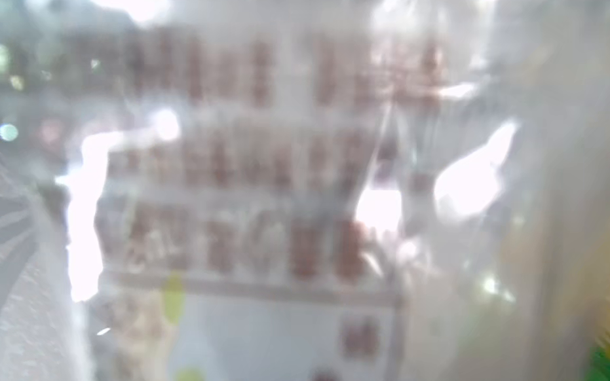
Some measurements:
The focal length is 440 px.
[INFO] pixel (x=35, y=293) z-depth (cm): 70.5
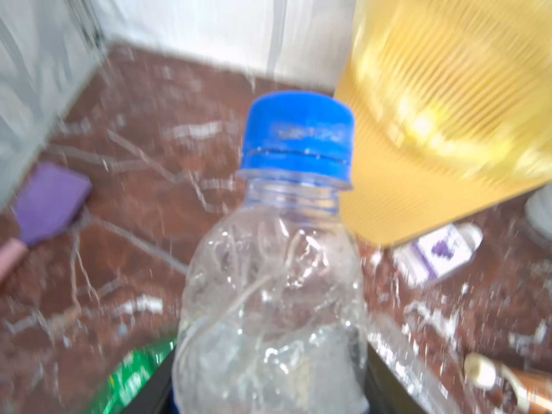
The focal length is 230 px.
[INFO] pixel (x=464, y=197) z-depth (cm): 23.6
